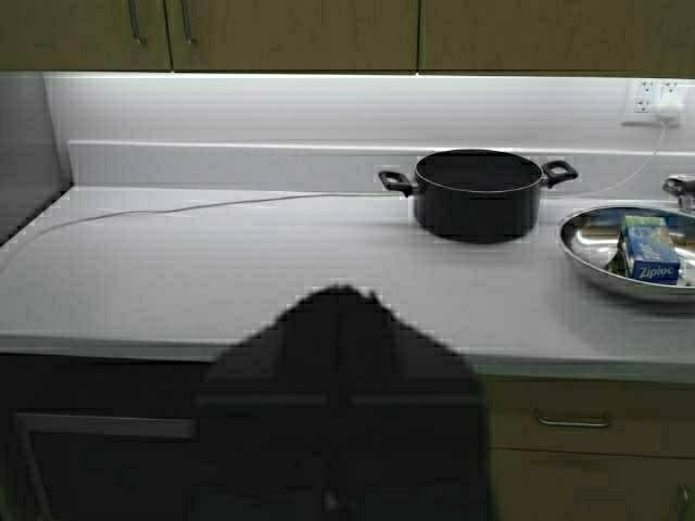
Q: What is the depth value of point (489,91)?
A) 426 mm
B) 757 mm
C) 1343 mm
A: C)
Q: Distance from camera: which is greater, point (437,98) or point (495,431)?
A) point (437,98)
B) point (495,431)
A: A)
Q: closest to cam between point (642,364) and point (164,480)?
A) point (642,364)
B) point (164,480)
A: A)
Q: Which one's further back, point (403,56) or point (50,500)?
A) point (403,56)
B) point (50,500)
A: B)
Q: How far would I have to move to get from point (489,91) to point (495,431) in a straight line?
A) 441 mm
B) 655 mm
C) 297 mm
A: B)
